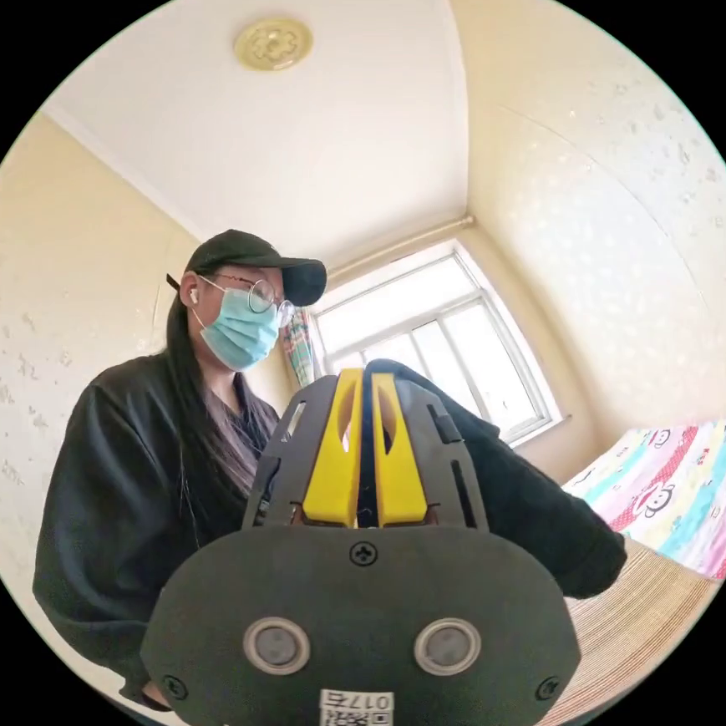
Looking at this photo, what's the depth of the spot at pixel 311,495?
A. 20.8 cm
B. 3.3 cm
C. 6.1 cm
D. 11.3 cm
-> C
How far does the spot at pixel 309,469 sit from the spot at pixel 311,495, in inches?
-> 0.3 in
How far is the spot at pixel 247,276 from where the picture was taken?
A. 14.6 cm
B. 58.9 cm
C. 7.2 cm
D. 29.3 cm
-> D
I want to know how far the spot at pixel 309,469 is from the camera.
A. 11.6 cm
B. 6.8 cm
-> B
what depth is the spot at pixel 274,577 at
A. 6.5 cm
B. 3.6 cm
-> B
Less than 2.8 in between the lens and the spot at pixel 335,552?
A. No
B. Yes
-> B
